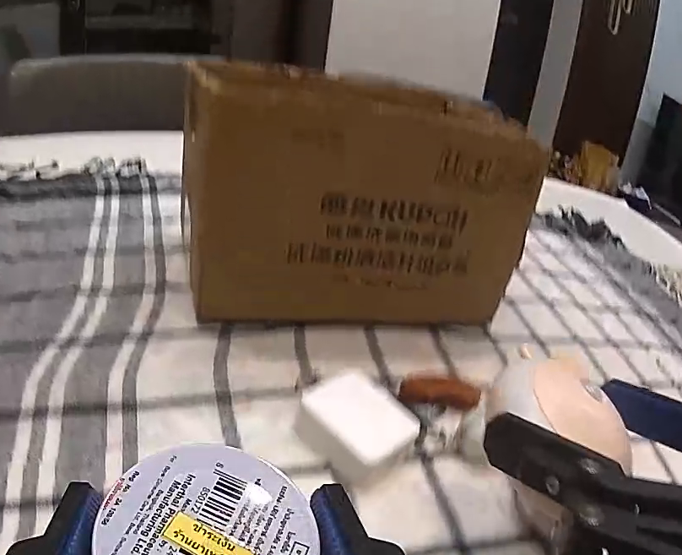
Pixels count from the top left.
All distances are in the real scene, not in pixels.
1. Measure the straight-line distance from the spot at pixel (318, 116) to the spot at pixel (530, 57).
roughly 323cm
2. Measure the straight-line distance from the spot at pixel (559, 370) to the spot at pixel (126, 25).
roughly 357cm
3. Measure the straight-line distance from the spot at pixel (477, 30) to the spot at pixel (195, 270).
roughly 167cm
4. Which has the larger depth value, the spot at pixel (530, 57) or the spot at pixel (477, 30)?
the spot at pixel (530, 57)
5. How much more remote from the camera is the spot at pixel (126, 25) than the spot at pixel (195, 270)?
roughly 265cm
6. the depth at the spot at pixel (173, 9)?
roughly 302cm
